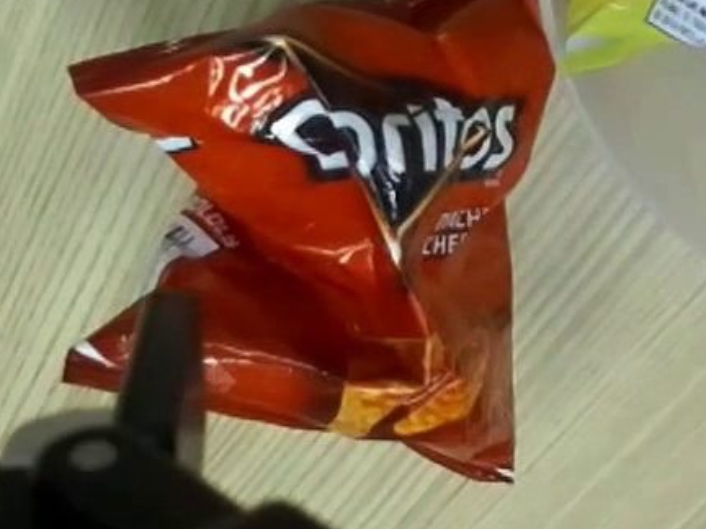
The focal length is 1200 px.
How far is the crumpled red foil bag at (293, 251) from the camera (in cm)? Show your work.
Real size ≈ 10.0 cm
Edge pixels: (276, 425), (318, 3)
Apparent size = √((318 − 276)² + (425 − 3)²) = 424 px
Distance from the camera = focal length × real size / apparent size = 1200 × 10.0 / 424 = 28.3 cm
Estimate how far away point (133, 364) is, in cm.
13.5
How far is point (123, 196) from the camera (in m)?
0.36
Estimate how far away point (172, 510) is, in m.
0.11
